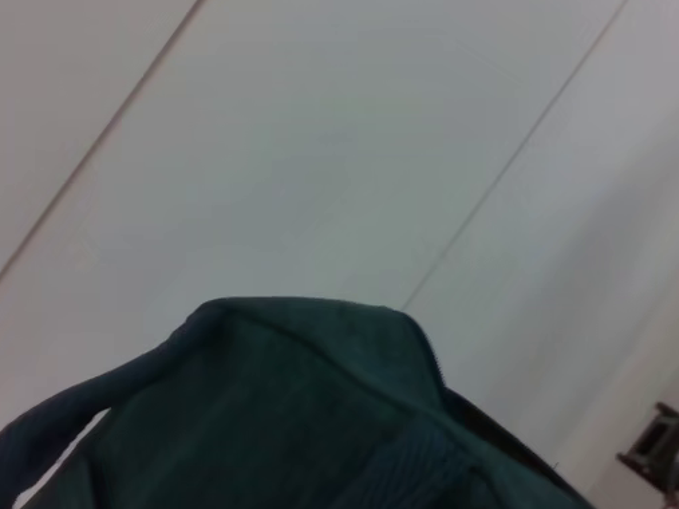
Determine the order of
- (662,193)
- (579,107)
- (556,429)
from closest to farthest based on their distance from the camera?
(579,107)
(662,193)
(556,429)

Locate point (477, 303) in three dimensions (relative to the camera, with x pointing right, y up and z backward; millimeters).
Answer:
(143, -51, -843)

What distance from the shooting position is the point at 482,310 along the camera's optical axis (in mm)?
859

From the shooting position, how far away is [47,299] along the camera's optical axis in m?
0.458

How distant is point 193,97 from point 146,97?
0.030 m

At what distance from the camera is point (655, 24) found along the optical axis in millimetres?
799

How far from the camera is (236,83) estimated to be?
0.469 metres

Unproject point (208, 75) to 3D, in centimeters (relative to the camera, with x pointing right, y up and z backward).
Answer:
(-7.2, 9.9, -45.3)

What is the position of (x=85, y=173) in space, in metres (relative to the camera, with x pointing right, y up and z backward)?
(-0.133, 0.043, -0.431)

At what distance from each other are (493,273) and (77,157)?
0.509m

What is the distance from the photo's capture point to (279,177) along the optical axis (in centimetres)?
53.3

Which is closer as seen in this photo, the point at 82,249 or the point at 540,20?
the point at 82,249

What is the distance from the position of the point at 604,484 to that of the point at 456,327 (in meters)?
1.042

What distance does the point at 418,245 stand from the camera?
0.700m

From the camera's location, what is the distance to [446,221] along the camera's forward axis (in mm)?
713

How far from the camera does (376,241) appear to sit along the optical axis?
2.141 ft

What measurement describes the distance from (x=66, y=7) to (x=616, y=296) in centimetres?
94.1

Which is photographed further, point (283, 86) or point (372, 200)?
point (372, 200)

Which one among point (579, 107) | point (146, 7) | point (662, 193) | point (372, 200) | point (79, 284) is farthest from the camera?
point (662, 193)

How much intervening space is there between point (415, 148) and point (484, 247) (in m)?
0.198

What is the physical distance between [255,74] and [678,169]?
75.7 cm

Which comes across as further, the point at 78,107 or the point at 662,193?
the point at 662,193

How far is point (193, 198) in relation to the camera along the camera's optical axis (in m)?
0.492
